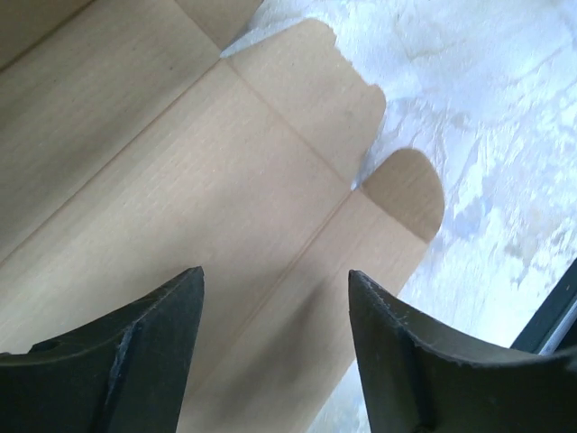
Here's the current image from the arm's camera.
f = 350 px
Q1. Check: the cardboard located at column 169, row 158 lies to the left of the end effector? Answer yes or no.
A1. yes

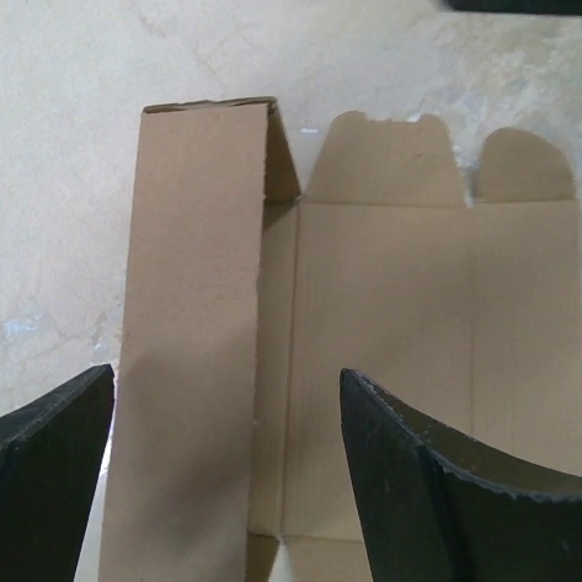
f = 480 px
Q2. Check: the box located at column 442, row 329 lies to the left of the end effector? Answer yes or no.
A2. no

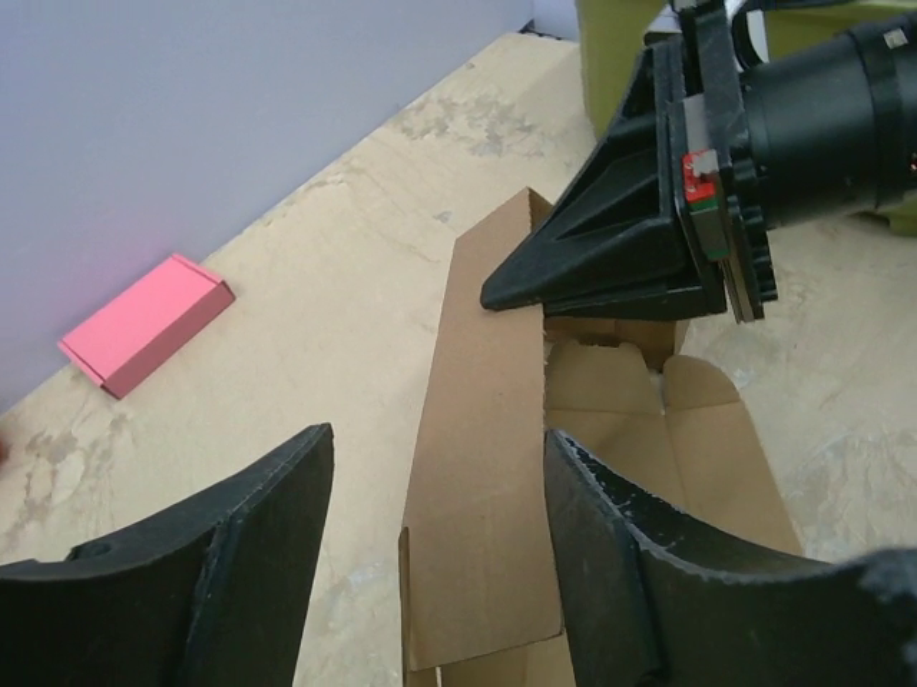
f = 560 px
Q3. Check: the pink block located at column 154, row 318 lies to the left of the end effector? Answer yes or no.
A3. yes

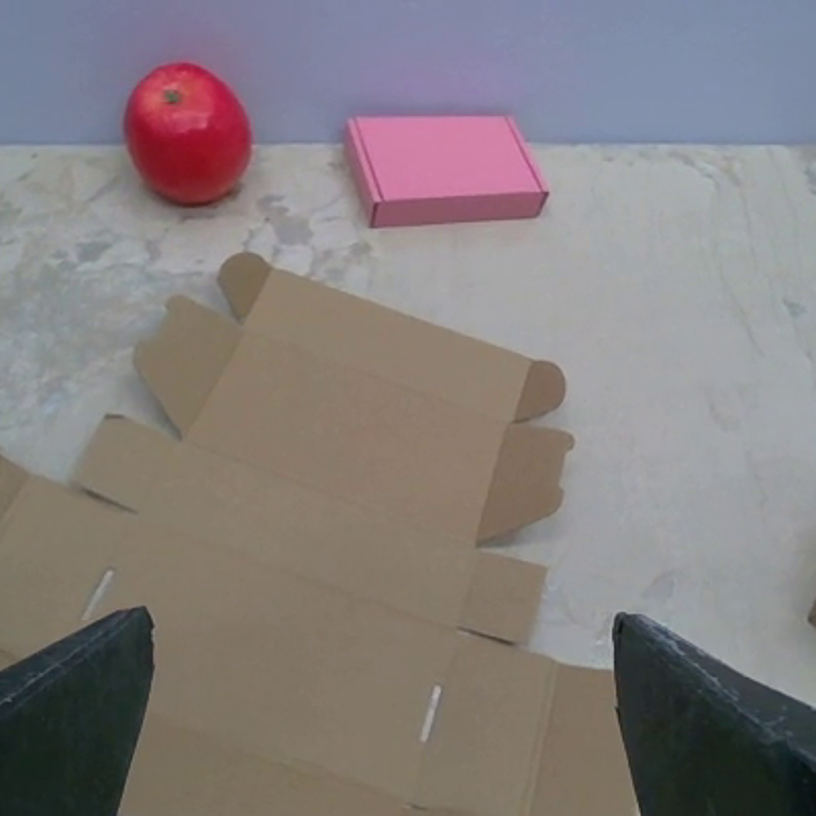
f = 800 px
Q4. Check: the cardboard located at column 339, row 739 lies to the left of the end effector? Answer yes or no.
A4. yes

